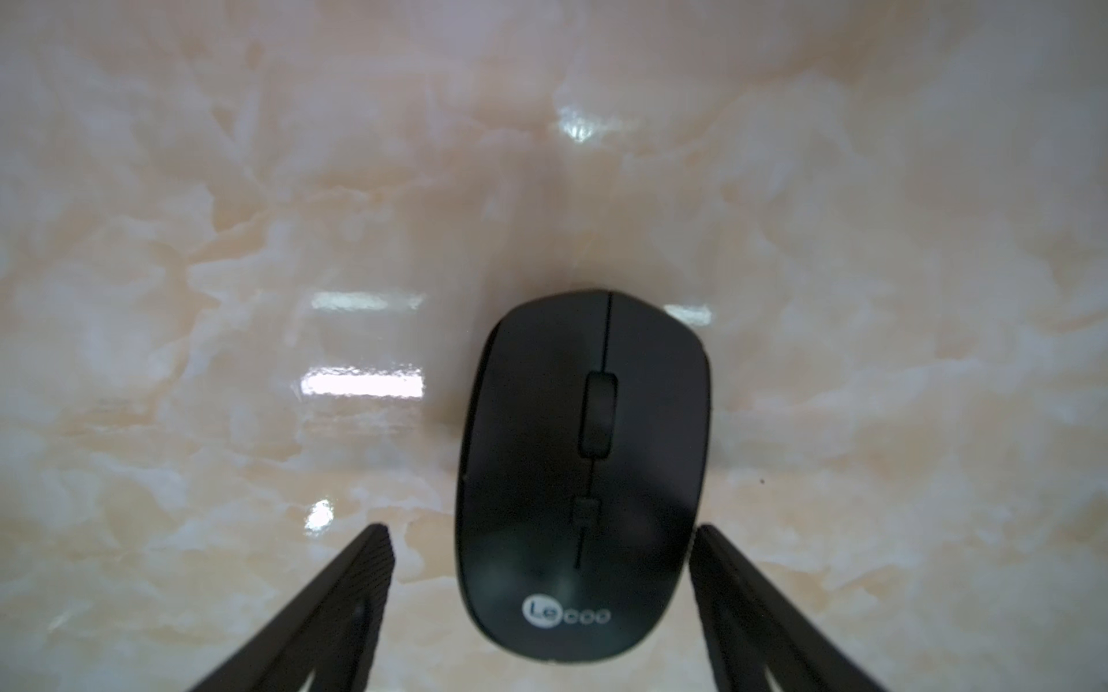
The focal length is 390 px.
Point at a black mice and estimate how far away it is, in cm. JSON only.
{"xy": [590, 405], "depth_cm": 8.5}
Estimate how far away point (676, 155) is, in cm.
9.1
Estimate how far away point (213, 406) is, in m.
0.111
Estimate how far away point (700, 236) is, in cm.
9.6
